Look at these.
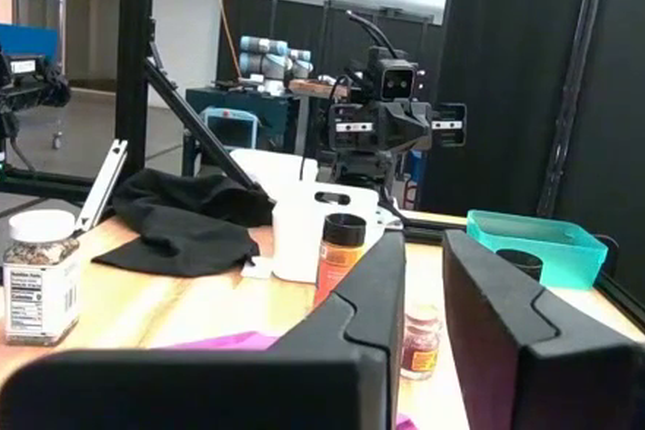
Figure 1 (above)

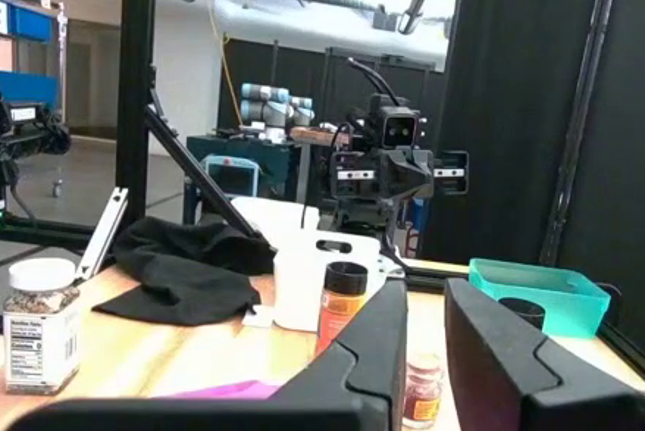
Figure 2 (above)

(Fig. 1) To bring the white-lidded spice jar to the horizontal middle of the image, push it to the right.
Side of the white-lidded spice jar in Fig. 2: left.
